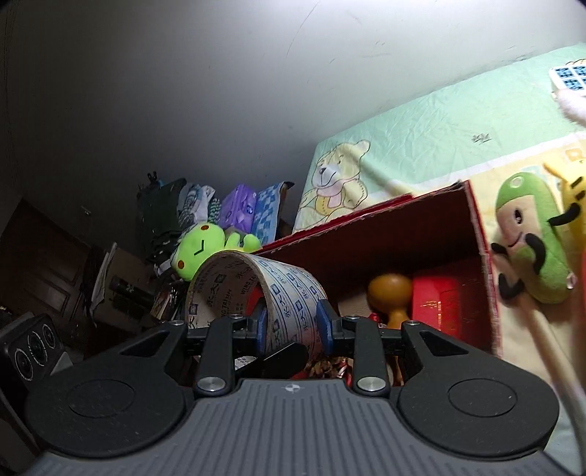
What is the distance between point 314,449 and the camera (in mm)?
38

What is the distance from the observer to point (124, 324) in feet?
3.365

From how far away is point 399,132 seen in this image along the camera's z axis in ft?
1.542

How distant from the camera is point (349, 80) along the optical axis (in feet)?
1.644

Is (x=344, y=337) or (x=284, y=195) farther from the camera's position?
(x=284, y=195)

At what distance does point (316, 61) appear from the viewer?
1.575ft

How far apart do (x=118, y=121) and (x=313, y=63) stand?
668 millimetres

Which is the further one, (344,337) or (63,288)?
(63,288)

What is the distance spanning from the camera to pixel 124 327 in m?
1.023

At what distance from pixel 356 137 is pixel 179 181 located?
52.2 cm

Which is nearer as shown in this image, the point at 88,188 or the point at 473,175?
the point at 473,175

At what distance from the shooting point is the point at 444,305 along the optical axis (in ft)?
0.730

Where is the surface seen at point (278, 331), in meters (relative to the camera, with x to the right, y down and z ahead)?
(-0.007, 0.040, 0.113)

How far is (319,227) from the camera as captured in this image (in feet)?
0.905

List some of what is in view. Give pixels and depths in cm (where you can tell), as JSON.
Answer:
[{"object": "red packet", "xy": [440, 300], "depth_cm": 22.9}, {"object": "green moustached plush", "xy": [530, 248]}, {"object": "box", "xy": [384, 238], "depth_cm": 25.6}, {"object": "wooden gourd", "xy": [389, 287], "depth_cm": 26.6}]

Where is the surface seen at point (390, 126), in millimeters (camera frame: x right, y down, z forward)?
(193, -226, 500)

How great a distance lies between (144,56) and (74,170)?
88.3cm

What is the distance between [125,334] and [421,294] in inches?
52.72
